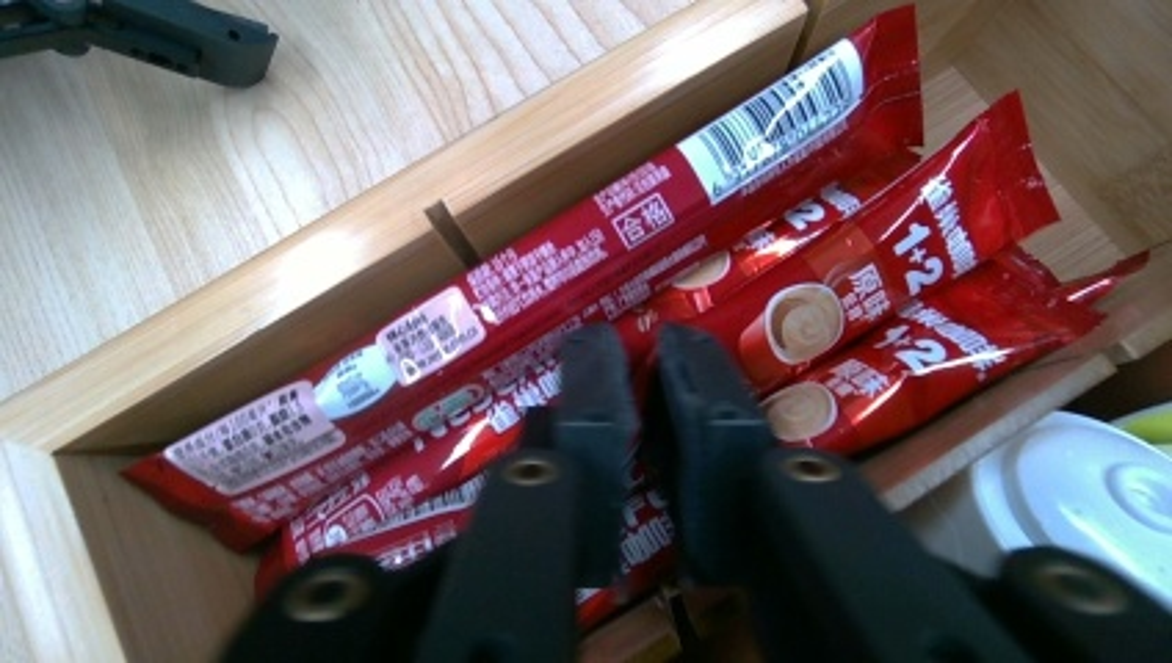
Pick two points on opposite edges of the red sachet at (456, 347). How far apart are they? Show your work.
Actual span ≈ 14.8 cm
Edge pixels: (184, 512), (916, 71)
Apparent span = √((916 - 184)² + (512 - 71)²) = 855 px
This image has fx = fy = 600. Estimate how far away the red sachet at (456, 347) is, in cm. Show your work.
Depth = focal length × actual span / apparent span = 600 × 14.8 / 855 = 10.4 cm
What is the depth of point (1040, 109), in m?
0.147
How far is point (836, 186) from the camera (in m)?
0.112
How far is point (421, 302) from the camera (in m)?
0.101
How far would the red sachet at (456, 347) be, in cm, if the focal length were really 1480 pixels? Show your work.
Depth = focal length × actual span / apparent span = 1480 × 14.8 / 855 = 25.6 cm
